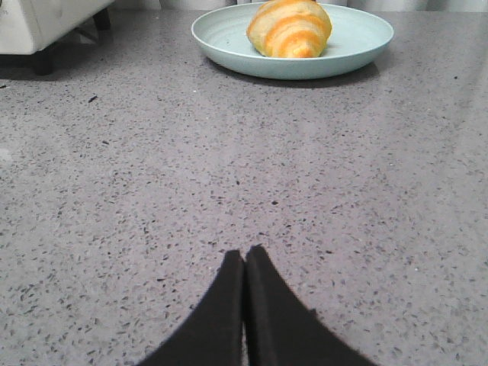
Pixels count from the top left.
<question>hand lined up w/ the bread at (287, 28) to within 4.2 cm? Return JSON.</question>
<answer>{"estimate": false}</answer>
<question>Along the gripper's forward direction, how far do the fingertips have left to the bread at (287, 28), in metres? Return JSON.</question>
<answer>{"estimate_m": 0.275}</answer>
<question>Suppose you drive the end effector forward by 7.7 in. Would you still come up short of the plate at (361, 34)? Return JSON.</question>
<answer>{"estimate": true}</answer>
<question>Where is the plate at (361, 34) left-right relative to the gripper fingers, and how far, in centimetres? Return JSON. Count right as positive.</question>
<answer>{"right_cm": 13.0}</answer>
